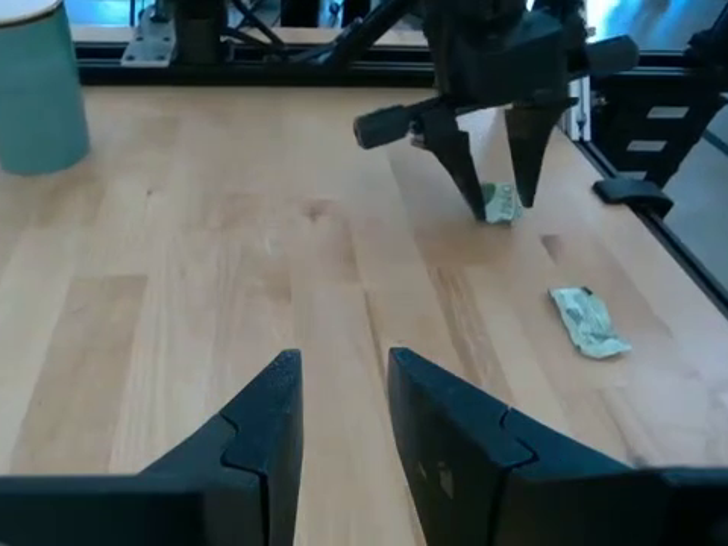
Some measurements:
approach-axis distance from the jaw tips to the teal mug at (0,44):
26 cm.
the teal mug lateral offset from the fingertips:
21 cm left.
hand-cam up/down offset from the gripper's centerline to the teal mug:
9 cm up.
